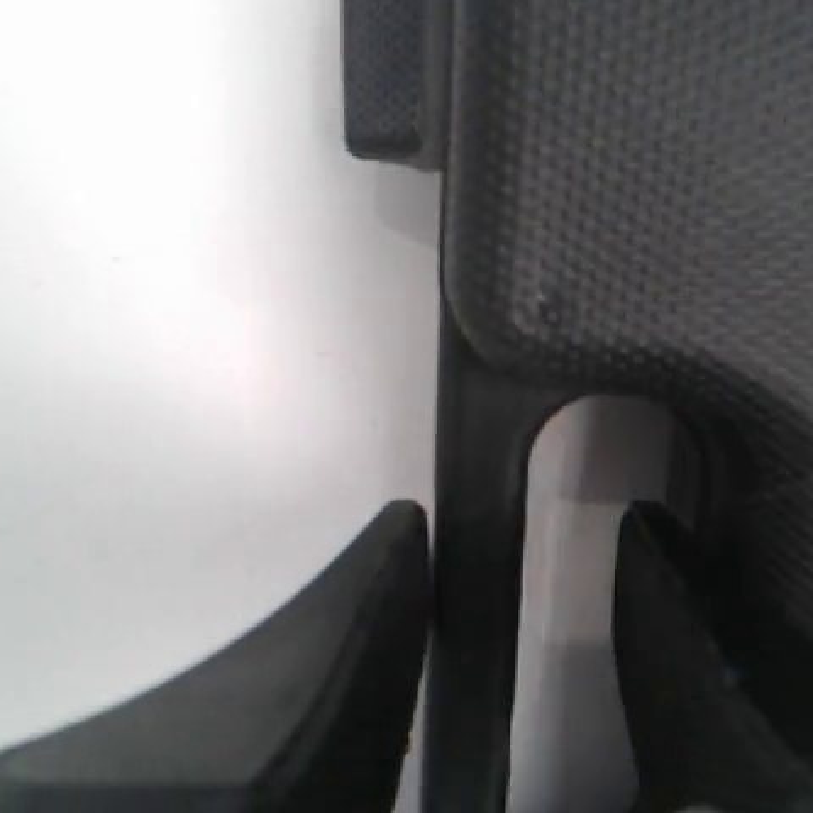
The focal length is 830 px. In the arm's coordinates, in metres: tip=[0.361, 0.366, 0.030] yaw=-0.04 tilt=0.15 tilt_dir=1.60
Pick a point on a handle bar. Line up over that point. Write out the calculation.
Handle bar: pixel (476, 576)
Spot straight below the gripper: (524, 607)
Offset right in the picture: about -0.006 m
Offset up in the picture: about 0.007 m
Picture right, in the arm's axes = (cos(yaw), sin(yaw)) = (cos(-0.04), sin(-0.04)) = (0.999, -0.040)
Picture up, in the arm's axes = (-sin(yaw), cos(yaw)) = (0.040, 0.999)
Move = offset right * picture right + offset up * picture up = -0.006 * (0.999, -0.040) + 0.007 * (0.040, 0.999) = (-0.006, 0.007) m
New position = tip + move = (0.361, 0.366) + (-0.006, 0.007) = (0.355, 0.373) m
Length of the move = sqrt((-0.006)^2 + 0.007^2) = 0.009 m
Lined up already (within 0.02 m)? 0.009 < 0.02, so yes
